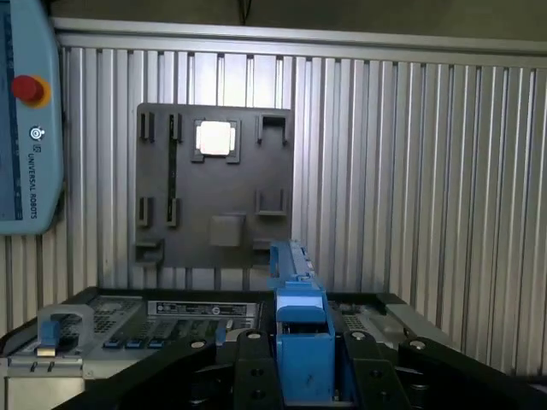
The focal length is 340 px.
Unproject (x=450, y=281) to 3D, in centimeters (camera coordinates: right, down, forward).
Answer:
(25.3, 10.3, 47.4)

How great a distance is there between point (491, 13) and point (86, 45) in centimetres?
149.1

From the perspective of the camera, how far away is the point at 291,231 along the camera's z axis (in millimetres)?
459

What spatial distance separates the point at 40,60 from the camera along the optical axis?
1.277ft

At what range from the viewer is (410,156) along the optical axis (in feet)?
1.522

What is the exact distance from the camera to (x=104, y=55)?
1.416ft

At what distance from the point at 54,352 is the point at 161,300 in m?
0.154

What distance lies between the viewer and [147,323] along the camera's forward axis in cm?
40.2

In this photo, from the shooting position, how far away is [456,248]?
475mm

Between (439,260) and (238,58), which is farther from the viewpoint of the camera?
(439,260)

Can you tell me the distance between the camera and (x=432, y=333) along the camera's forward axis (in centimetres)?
33.4

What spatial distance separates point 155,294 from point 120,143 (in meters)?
0.205

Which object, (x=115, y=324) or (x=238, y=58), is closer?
(x=115, y=324)

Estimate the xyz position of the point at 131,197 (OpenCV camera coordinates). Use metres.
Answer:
(-0.189, -0.015, 0.447)

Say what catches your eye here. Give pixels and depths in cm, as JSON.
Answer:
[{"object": "disk", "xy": [299, 334], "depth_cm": 11.3}, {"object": "teach pendant", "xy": [26, 120], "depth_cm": 39.6}]

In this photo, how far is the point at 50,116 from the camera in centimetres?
39.6

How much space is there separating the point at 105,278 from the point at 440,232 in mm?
466
